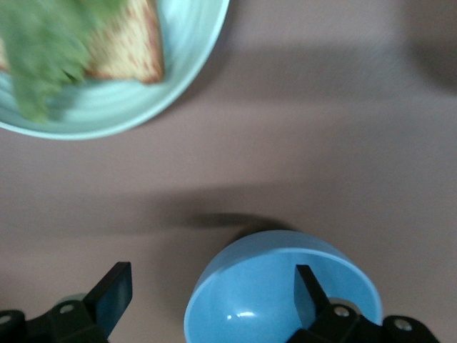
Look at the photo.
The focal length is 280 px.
(1) Is a left pan the correct fix for the plate seen at 94,108 being off-centre?
(A) yes (B) no
Solution: (A) yes
(2) For someone being photographed and looking back at this camera, is the plate seen at 94,108 on their left or right?
(A) right (B) left
Solution: (A) right
